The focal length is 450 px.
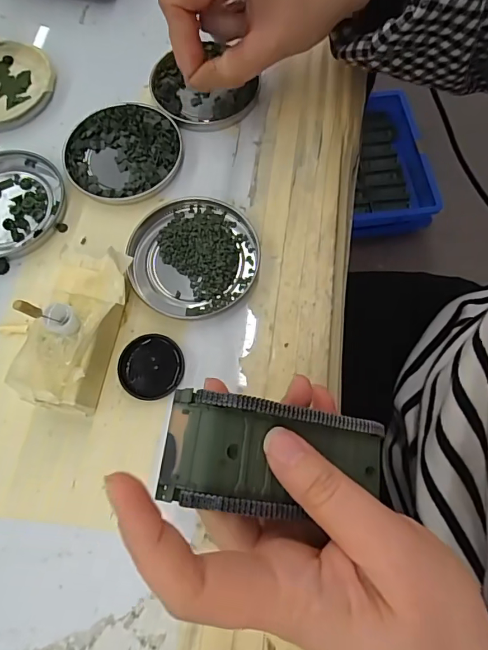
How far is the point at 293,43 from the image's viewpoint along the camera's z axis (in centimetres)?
24.6

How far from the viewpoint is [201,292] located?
0.883 feet

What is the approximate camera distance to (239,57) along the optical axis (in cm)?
24.6

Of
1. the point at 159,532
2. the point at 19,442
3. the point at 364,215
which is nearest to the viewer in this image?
the point at 159,532

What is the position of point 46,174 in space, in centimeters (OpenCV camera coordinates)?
(-13.5, -10.3, 29.4)

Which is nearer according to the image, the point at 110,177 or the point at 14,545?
the point at 14,545

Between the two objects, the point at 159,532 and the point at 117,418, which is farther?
the point at 117,418

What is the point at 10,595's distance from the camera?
0.750 ft

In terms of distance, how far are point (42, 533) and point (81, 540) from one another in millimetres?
21

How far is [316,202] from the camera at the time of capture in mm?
287

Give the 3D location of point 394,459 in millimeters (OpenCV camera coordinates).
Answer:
(120, 105, 374)

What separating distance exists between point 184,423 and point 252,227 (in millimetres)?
140

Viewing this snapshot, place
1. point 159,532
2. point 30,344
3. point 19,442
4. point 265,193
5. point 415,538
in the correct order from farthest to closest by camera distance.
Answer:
1. point 265,193
2. point 19,442
3. point 30,344
4. point 415,538
5. point 159,532

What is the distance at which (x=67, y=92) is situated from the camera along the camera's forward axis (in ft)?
1.049

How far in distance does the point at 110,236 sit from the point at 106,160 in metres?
0.059

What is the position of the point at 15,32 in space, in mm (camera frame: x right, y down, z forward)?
(-190, -243, 342)

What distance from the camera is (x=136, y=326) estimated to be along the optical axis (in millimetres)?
265

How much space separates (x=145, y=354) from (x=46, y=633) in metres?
0.135

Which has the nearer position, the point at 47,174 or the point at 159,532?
the point at 159,532

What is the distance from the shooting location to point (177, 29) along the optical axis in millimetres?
240

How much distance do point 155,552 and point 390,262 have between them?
1.092 meters

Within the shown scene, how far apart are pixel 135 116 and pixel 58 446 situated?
0.713 ft

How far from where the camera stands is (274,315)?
0.266 metres
